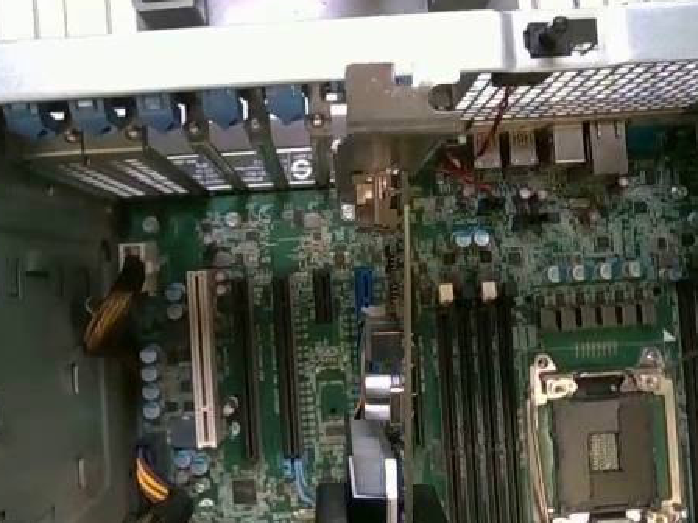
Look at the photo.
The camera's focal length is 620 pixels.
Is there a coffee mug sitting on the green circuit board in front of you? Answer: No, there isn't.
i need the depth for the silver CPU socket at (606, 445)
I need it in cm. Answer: approx. 31.3 centimetres
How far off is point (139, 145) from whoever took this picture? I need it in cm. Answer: approx. 20.2 centimetres
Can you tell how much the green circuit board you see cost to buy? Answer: No, I can't tell its price.
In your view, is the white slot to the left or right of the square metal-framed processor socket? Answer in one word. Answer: Left
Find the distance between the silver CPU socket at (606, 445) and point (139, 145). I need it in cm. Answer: approx. 26.5 centimetres
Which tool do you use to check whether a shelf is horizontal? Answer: A spirit level.
